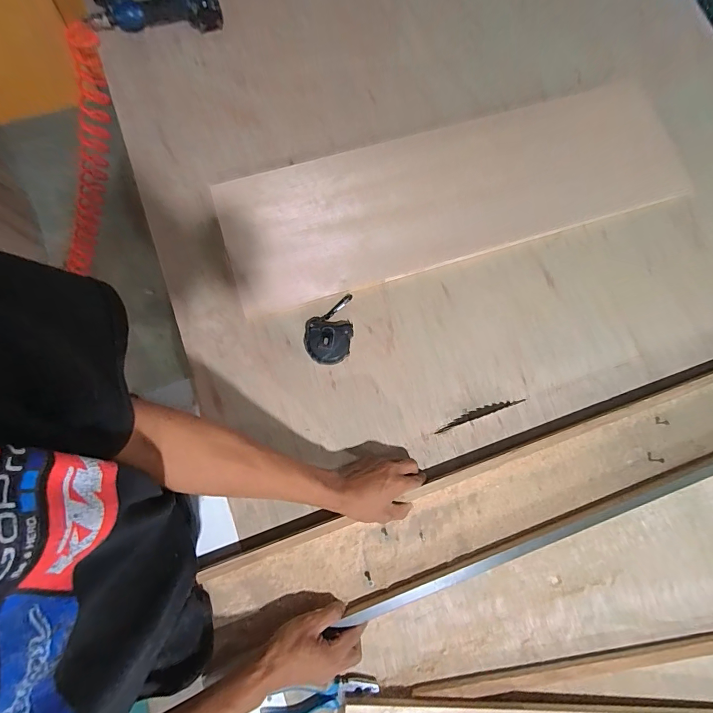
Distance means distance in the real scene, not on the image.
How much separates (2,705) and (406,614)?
48.4cm

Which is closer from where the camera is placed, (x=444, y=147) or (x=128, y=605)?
(x=128, y=605)

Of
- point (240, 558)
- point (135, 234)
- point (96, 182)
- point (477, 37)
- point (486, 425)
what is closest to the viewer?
point (240, 558)

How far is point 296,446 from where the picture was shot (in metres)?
0.596

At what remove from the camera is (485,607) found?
0.554m

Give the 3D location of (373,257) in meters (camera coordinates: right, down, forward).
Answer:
(0.029, -0.169, 0.632)

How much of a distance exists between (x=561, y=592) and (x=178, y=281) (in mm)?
782

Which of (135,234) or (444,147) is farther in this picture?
(135,234)

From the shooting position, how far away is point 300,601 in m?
0.537

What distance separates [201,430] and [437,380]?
382 millimetres

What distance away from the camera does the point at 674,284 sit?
665 mm

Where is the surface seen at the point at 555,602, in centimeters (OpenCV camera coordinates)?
(29.9, 36.9, 55.9)

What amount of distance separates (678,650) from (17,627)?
78.9 centimetres

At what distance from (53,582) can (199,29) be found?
92.4 centimetres

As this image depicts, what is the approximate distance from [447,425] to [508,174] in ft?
1.516

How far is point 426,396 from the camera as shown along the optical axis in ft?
2.013

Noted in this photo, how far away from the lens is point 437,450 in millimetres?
596

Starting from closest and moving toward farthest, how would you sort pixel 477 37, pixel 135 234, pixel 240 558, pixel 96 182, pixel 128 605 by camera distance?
pixel 128 605 < pixel 240 558 < pixel 477 37 < pixel 96 182 < pixel 135 234

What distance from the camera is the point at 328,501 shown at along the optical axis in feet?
1.550

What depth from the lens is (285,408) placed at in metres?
0.598

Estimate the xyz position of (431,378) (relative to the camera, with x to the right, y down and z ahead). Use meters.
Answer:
(0.124, 0.036, 0.620)

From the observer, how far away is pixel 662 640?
55.1cm

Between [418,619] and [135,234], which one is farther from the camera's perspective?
[135,234]
